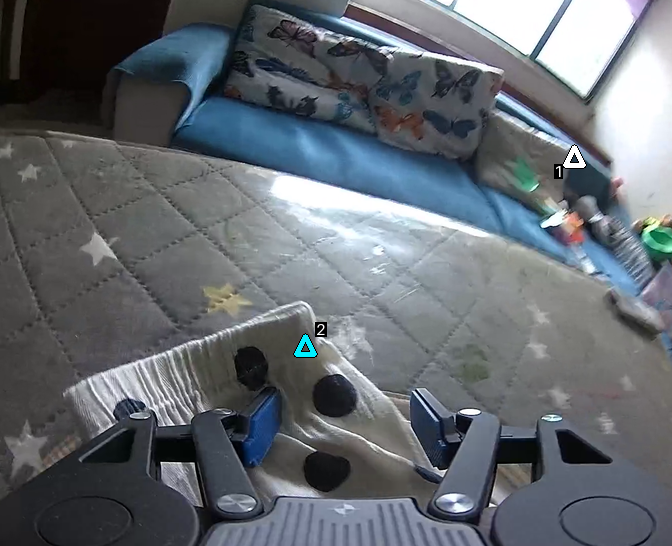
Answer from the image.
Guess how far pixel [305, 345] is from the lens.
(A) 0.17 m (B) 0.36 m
A
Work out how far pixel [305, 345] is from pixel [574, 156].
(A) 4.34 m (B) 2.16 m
B
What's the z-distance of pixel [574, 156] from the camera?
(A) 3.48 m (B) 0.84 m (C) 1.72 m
C
